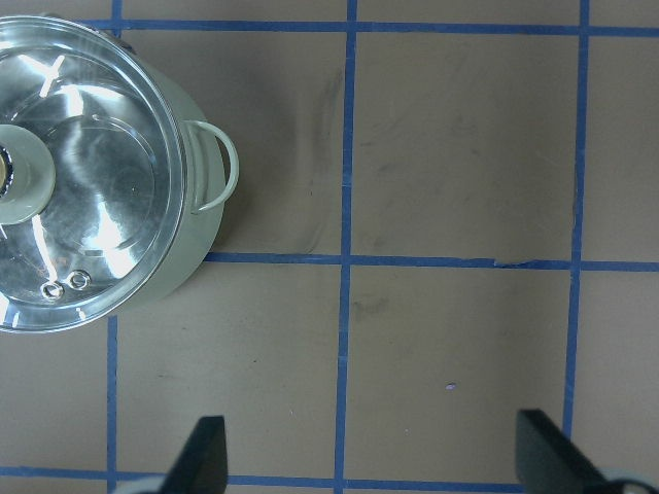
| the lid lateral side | left |
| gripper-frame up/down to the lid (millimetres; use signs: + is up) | 92 |
